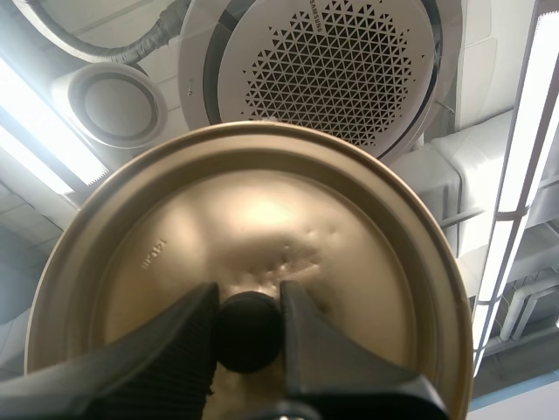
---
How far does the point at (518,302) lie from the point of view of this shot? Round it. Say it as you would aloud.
two hundred ninety-eight centimetres
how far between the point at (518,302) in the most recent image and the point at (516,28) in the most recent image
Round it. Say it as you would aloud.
two hundred thirty-seven centimetres
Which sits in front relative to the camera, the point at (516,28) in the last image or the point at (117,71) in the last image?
the point at (117,71) in the last image
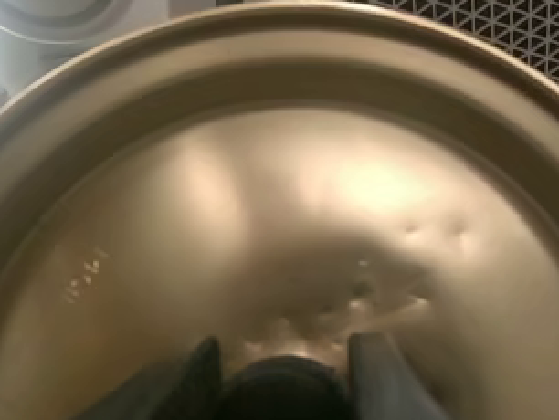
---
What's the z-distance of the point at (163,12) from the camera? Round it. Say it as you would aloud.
one hundred twenty-five centimetres
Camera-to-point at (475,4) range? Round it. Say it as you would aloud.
one hundred eight centimetres
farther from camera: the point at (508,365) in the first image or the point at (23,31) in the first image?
the point at (508,365) in the first image
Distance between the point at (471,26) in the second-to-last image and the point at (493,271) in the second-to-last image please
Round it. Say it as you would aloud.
one hundred fifty-two centimetres
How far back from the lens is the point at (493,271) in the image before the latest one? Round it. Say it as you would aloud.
two hundred seven centimetres
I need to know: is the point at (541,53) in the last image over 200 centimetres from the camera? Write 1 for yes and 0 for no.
0
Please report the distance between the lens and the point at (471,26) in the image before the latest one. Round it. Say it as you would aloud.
one hundred eleven centimetres
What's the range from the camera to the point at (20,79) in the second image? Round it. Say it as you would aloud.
one hundred twenty-seven centimetres
